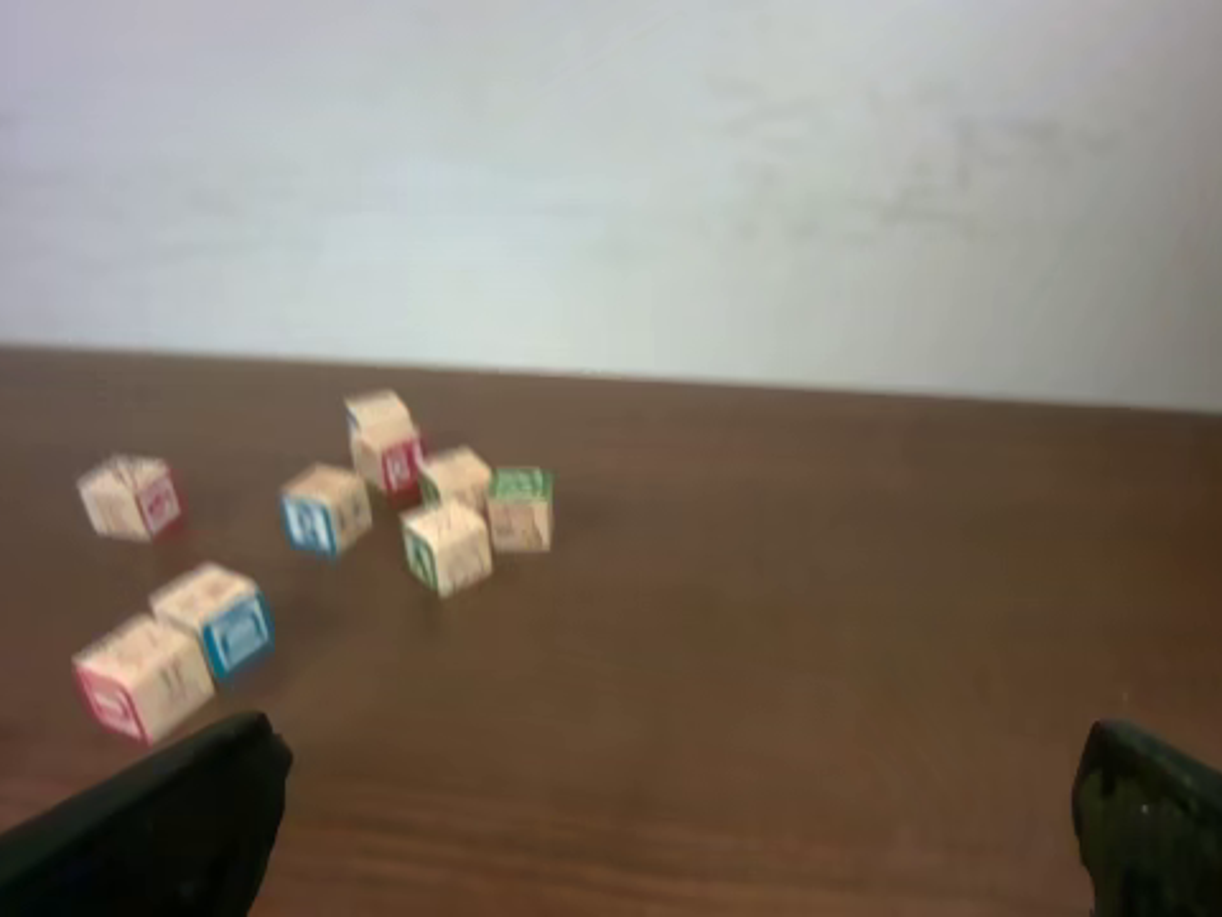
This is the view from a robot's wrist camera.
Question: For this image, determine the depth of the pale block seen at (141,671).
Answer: 0.30 m

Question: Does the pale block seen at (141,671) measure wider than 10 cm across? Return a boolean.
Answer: False

